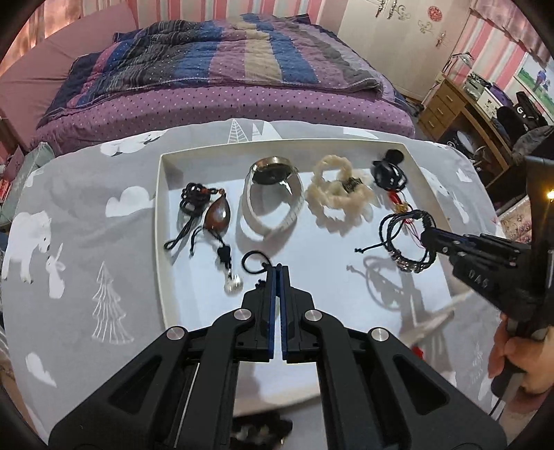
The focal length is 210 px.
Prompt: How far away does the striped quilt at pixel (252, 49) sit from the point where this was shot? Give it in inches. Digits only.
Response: 35.3

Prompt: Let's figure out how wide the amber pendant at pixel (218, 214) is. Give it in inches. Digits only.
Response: 0.8

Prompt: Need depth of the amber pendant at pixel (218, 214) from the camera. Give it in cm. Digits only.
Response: 19.3

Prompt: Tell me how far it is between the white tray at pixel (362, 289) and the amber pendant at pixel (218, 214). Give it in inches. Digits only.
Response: 6.2

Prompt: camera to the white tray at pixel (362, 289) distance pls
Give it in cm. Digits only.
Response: 19.4

